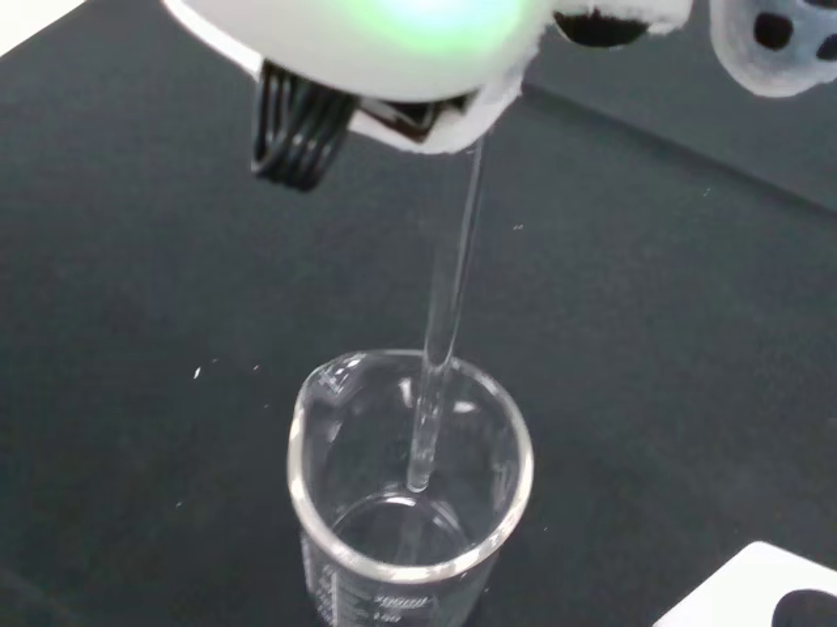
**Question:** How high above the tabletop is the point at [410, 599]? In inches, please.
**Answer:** It's 2.9in up.

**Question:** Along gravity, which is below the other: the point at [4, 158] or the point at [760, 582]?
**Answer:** It's the point at [4, 158].

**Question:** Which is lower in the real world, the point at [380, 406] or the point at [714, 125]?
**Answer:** It's the point at [714, 125].

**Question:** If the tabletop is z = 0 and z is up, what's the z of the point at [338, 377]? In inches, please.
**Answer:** It's 3.6in up.

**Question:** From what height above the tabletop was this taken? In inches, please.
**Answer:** It's 11.7in up.

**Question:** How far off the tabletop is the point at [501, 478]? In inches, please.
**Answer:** It's 3.2in up.

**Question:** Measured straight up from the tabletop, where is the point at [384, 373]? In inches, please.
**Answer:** It's 3.4in up.

